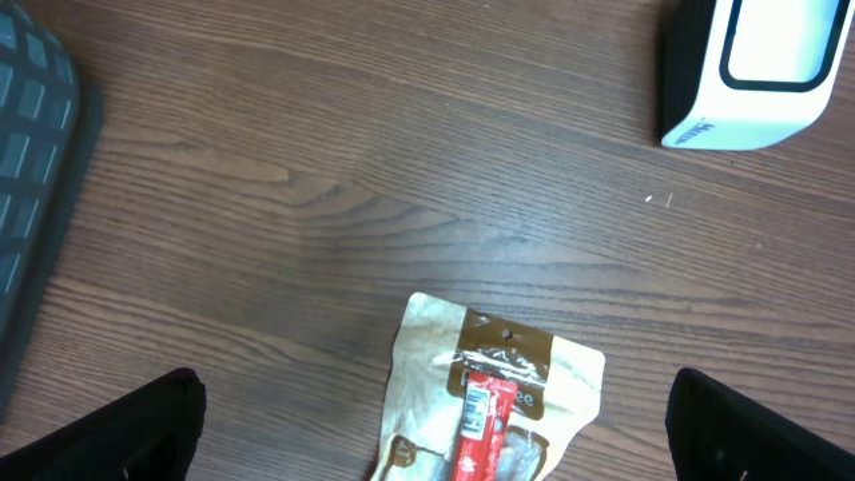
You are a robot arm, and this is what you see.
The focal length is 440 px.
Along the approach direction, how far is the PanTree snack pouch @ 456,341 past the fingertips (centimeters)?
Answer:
19.1 cm
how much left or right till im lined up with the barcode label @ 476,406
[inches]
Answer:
Right 1.3 in
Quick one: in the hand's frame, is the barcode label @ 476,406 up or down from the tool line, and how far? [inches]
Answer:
Down 6.5 in
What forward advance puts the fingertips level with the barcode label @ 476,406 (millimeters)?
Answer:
152 mm
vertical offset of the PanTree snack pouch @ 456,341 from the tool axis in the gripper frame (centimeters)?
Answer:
Down 13.9 cm
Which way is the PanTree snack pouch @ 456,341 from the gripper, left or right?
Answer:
Right
